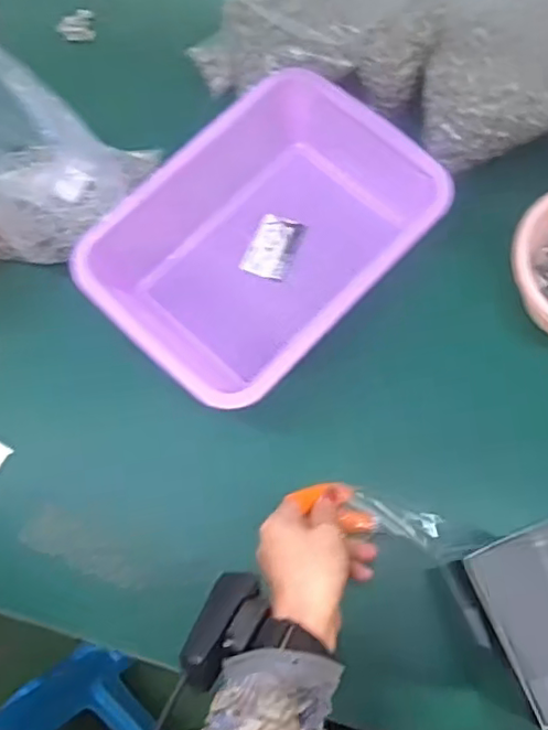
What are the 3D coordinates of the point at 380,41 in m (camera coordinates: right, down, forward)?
(0.112, -0.329, 0.651)

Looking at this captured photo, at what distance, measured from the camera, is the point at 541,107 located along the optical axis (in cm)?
60.6

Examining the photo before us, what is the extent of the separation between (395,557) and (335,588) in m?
0.195

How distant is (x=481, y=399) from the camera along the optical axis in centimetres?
64.2

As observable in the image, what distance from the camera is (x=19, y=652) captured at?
1.235 metres

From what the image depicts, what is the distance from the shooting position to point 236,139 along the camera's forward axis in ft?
2.211

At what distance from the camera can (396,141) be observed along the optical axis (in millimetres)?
617

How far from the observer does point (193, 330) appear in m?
0.633

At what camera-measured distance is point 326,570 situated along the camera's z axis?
44.4 centimetres

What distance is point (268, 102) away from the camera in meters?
0.668

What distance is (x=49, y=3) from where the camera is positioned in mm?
800

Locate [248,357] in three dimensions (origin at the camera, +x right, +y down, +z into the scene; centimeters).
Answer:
(-2.0, -0.8, 63.4)

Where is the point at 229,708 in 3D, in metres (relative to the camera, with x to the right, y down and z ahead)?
(-0.022, 0.193, 0.384)
